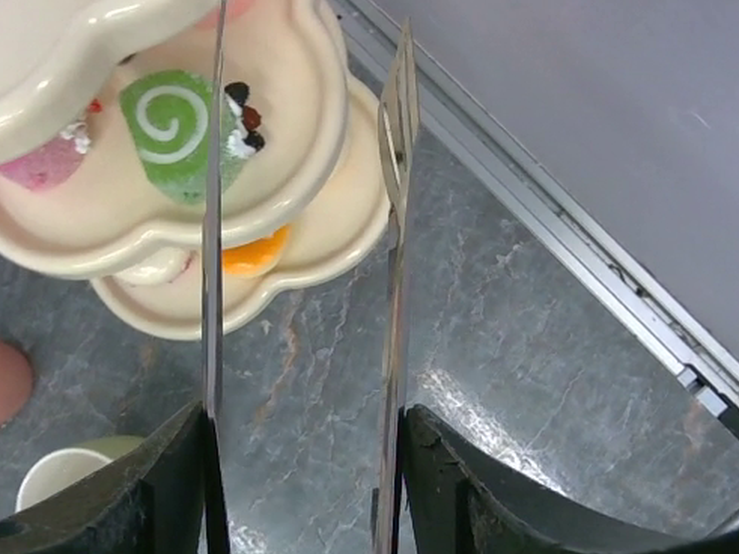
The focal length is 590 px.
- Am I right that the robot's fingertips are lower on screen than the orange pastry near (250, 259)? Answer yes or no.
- yes
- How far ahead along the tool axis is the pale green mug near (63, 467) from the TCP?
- around 9.1 centimeters
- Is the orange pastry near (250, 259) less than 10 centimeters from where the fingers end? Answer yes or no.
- no
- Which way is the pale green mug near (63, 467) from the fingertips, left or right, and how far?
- 14.9 centimeters left
